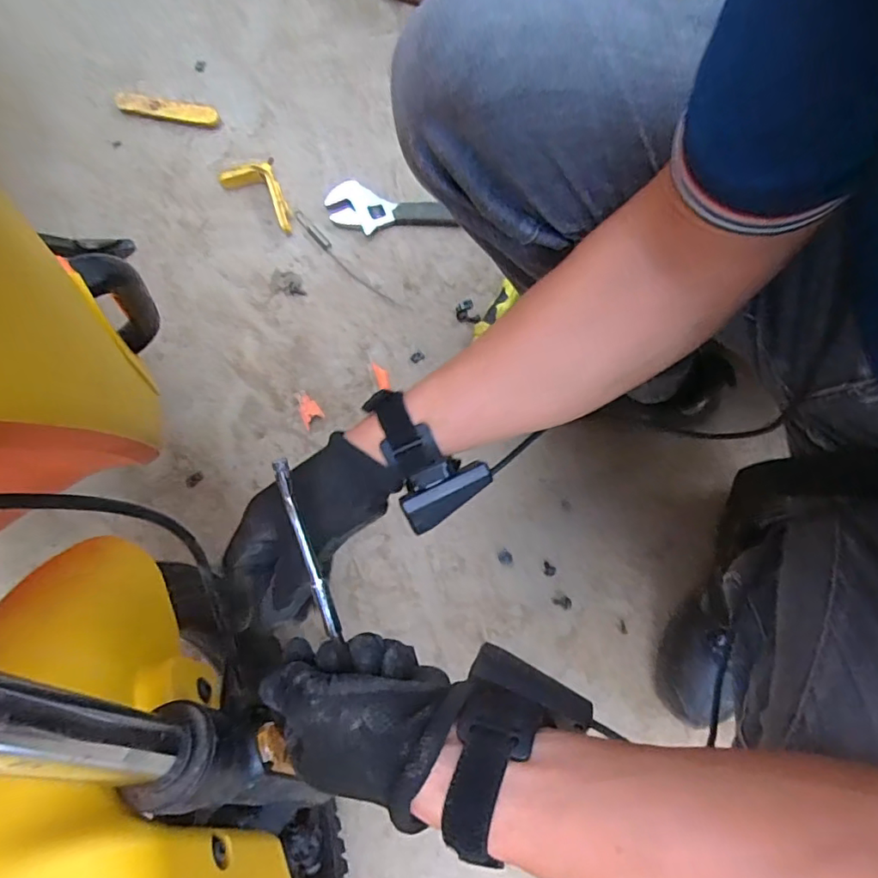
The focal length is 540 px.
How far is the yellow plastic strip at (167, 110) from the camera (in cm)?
77.9
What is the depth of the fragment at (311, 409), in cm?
67.1
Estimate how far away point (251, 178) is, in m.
0.720
